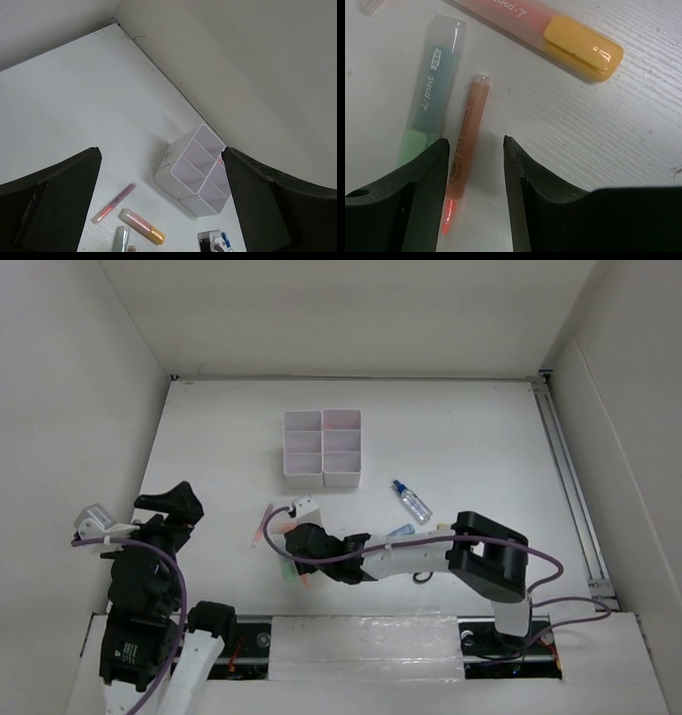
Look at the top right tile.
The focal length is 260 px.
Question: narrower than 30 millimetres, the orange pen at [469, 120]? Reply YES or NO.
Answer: YES

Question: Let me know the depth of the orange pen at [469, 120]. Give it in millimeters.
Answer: 168 millimetres

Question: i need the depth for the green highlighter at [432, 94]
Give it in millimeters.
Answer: 165 millimetres

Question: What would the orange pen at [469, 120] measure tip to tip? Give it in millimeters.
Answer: 108 millimetres

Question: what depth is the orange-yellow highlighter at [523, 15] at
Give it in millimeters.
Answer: 150 millimetres

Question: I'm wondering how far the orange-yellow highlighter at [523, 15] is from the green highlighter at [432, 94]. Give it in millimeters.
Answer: 73 millimetres

